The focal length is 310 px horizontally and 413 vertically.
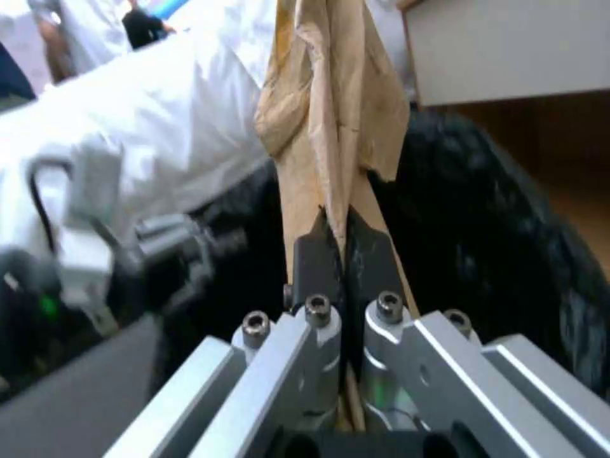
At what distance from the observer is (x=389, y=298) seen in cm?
9.8

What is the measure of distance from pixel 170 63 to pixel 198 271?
422mm

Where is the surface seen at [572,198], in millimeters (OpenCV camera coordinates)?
(504, -45, 579)

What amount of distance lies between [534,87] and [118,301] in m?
0.525

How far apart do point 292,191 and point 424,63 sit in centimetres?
56.1

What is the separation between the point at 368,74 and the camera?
0.152 m

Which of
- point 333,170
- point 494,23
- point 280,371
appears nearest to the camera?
point 280,371

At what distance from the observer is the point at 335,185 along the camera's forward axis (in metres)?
0.124

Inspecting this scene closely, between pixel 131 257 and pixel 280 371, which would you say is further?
pixel 131 257

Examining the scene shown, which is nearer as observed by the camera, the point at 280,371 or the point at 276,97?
the point at 280,371

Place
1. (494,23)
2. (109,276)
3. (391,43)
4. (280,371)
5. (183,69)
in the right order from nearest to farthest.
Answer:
(280,371) → (109,276) → (494,23) → (183,69) → (391,43)

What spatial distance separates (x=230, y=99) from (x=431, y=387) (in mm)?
564

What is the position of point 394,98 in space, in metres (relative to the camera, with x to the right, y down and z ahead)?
(0.047, -0.052, 0.163)

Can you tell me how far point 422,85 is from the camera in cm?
63.2

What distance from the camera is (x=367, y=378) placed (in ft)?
0.319

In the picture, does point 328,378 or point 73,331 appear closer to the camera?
point 328,378

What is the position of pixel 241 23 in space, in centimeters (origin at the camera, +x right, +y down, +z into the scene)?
(-10.7, -25.7, 51.2)

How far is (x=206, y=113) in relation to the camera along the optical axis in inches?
22.34

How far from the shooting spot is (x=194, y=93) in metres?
0.557

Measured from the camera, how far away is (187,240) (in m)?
0.232

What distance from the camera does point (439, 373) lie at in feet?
0.245

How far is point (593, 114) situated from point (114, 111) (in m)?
0.941

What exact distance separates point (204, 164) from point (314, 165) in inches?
19.61
